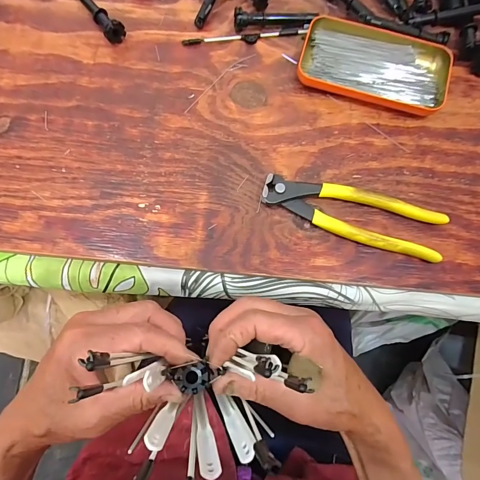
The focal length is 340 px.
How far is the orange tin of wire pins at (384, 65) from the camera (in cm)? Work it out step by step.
Edges: (303, 46), (449, 84)
Actual size parallel to the image plane ≈ 15.1 cm
Apparent size = √((449 − 303)² + (84 − 46)²) = 151 px
Depth = focal length × actual size / apparent size = 340 × 15.1 / 151 = 34.0 cm
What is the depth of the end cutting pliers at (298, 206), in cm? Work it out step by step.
Edges: (261, 201), (436, 251)
Actual size parallel to the image plane ≈ 16.5 cm
Apparent size = √((436 − 261)² + (251 − 201)²) = 182 px
Depth = focal length × actual size / apparent size = 340 × 16.5 / 182 = 30.8 cm
